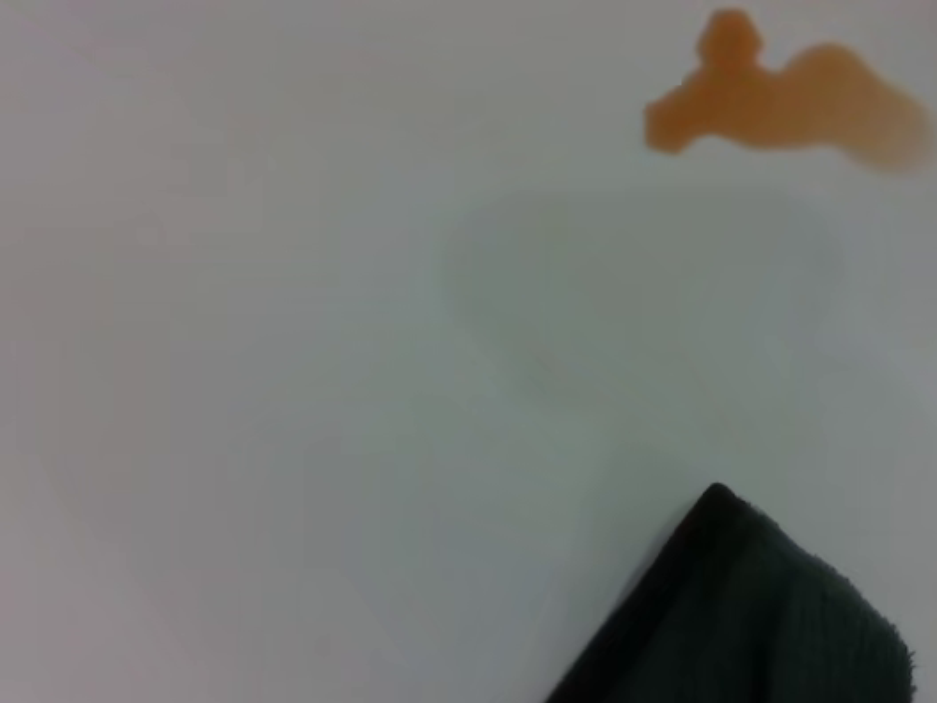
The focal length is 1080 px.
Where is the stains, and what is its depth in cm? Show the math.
Position in the image: (781, 109)
Endpoints: (684, 80), (914, 98)
Span in the image = √((914 − 684)² + (98 − 80)²) = 231 px
Real span ≈ 6.8 cm
Distance from the camera = focal length × real span / span in the image = 1080 × 6.8 / 231 = 31.8 cm
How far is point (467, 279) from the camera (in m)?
0.270
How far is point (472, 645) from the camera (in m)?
0.226
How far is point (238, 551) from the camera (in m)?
0.230
